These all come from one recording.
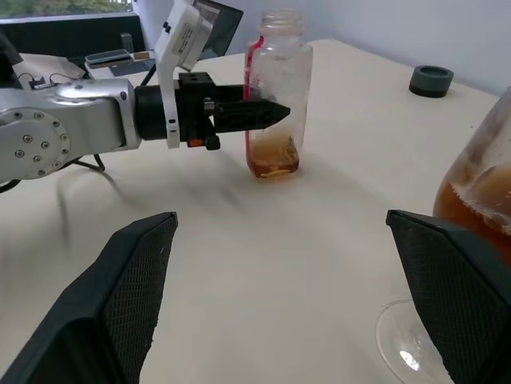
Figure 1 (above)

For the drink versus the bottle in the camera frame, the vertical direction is down.
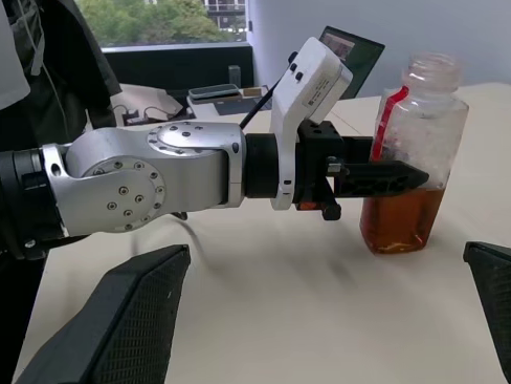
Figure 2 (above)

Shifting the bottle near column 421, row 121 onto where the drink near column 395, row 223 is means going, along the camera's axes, 0.6 centimetres left, 7.2 centimetres down and 4.8 centimetres forward.
